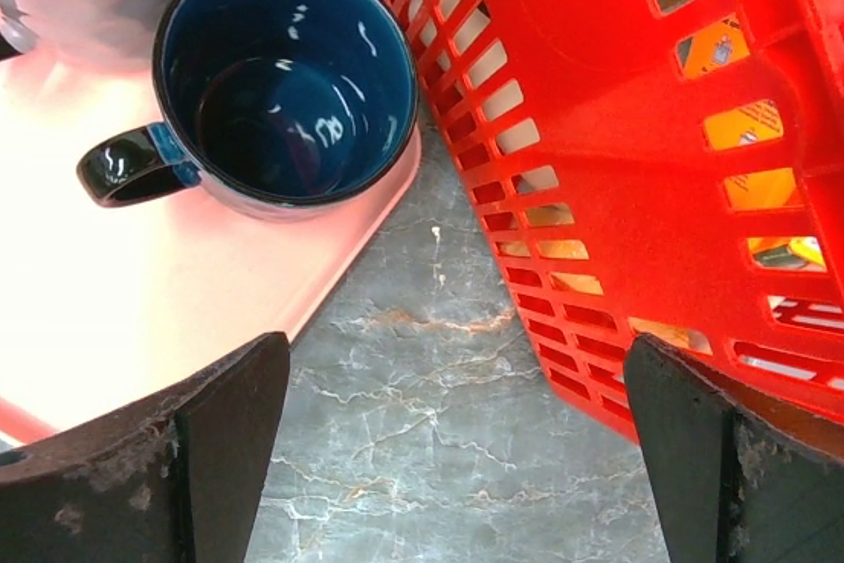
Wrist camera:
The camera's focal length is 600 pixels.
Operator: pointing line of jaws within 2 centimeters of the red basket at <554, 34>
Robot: Nope.
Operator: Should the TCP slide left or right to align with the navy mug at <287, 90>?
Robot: left
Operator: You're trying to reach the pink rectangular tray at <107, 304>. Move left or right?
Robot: left
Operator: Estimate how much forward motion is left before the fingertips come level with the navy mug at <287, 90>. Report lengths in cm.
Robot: 16.5
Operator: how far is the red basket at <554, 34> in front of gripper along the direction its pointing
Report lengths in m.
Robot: 0.087
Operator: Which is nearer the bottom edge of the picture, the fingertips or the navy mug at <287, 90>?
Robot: The fingertips.
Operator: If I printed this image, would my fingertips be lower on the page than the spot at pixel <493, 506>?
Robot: Nope.
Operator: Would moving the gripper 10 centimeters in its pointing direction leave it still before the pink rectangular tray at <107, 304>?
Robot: Nope.
